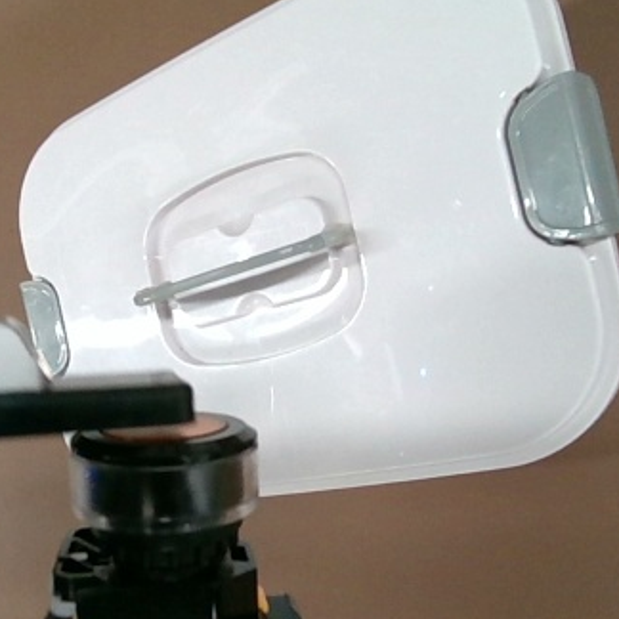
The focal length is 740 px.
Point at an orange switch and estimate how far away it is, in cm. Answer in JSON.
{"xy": [169, 474], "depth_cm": 12.3}
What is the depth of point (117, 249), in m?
0.426
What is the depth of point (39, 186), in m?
0.451
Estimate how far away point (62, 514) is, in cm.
70.3
